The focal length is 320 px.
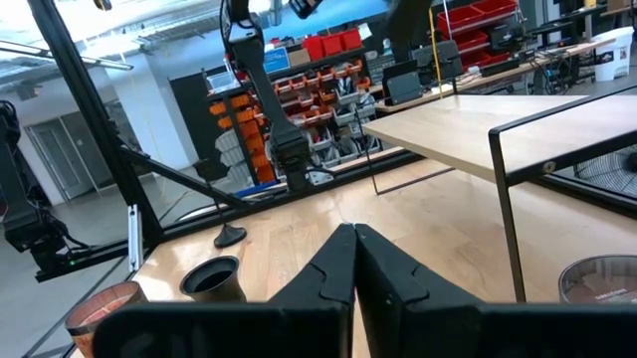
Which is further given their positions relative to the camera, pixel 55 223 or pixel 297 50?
pixel 297 50

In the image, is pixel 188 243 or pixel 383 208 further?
pixel 188 243

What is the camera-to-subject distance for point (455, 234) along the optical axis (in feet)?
1.461

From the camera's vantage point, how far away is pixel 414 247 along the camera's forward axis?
0.445m

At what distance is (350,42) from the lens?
223.7cm

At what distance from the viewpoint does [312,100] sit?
233.4 centimetres

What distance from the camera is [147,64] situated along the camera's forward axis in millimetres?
4174

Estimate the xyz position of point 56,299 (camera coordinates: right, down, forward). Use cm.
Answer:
(-226.3, 101.4, 272.2)

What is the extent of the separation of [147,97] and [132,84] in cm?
24.6

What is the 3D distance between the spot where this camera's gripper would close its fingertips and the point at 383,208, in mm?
496

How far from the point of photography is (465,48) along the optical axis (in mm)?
3959

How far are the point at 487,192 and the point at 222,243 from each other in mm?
498

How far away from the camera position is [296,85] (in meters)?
2.259

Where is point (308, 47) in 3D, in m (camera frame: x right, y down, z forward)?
(-0.086, -0.931, 2.220)

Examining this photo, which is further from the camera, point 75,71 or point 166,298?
point 75,71

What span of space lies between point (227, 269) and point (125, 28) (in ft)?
16.120

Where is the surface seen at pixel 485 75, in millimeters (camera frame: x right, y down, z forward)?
(1268, -819, 2455)

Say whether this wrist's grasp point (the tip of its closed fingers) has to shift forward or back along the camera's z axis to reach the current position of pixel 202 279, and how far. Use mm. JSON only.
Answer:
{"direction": "forward", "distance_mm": 72}

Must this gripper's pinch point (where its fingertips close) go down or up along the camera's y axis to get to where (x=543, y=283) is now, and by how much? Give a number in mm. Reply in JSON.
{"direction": "down", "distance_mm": 84}

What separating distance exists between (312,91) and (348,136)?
428 millimetres

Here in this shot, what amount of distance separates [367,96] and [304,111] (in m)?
0.474

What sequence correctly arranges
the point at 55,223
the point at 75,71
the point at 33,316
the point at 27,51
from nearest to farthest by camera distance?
the point at 75,71
the point at 55,223
the point at 33,316
the point at 27,51

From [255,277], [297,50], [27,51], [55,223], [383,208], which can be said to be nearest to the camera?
[255,277]

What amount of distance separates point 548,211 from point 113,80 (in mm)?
4945

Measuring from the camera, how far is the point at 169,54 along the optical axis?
4212 millimetres

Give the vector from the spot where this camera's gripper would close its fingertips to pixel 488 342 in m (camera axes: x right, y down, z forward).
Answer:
(0.007, -0.001, -0.075)

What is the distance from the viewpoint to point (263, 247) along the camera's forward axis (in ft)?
1.914
